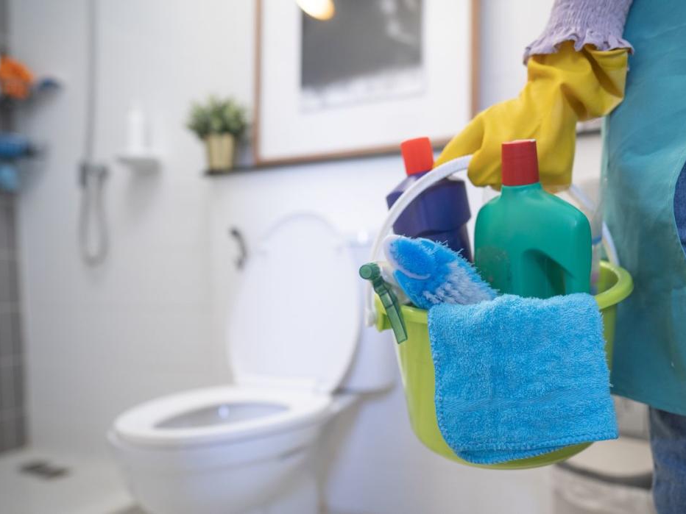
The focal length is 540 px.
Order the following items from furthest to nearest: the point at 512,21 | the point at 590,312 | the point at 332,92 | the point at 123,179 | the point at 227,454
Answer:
1. the point at 123,179
2. the point at 332,92
3. the point at 512,21
4. the point at 227,454
5. the point at 590,312

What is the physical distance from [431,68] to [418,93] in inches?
2.3

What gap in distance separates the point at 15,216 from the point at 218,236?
3.09ft

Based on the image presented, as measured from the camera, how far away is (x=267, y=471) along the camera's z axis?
0.89 meters

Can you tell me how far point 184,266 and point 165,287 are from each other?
92 millimetres

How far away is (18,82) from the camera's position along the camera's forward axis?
1.75 meters

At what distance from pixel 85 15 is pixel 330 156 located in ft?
3.35

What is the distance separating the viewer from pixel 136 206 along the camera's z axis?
1618mm

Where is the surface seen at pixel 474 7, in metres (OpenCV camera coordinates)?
(0.26, -0.49, 1.06)

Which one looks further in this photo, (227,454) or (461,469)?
(461,469)

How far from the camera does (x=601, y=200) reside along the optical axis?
2.08 feet

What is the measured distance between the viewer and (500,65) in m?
1.07

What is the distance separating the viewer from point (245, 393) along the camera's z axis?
1084mm

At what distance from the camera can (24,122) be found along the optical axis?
6.10 ft

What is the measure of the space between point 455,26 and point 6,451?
6.03 ft

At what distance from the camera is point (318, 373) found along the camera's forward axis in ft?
3.56

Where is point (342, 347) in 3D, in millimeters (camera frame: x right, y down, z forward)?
(1, 177, 1066)

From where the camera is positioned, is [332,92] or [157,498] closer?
[157,498]

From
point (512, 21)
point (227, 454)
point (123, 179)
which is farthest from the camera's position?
point (123, 179)

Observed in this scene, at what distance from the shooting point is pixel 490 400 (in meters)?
0.44

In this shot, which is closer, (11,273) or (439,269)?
(439,269)

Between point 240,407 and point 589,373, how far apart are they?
0.78m

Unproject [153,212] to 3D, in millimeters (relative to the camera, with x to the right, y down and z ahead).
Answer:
(-535, -126, 1588)
